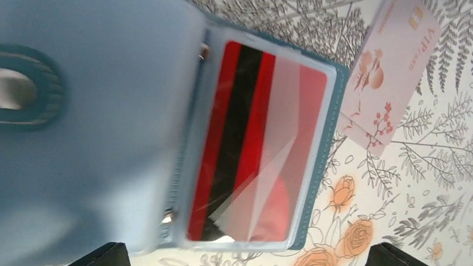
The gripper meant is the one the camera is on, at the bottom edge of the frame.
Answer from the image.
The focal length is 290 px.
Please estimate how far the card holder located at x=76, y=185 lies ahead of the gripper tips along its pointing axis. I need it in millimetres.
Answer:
8 millimetres
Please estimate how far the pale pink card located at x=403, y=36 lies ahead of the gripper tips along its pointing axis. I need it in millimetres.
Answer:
116 millimetres
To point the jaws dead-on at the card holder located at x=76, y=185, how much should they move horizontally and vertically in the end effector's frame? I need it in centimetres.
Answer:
6 centimetres left; 2 centimetres up
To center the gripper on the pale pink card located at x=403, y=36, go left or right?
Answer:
Right
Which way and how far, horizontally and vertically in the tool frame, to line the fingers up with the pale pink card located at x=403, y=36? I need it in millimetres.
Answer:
93 millimetres right; 64 millimetres up
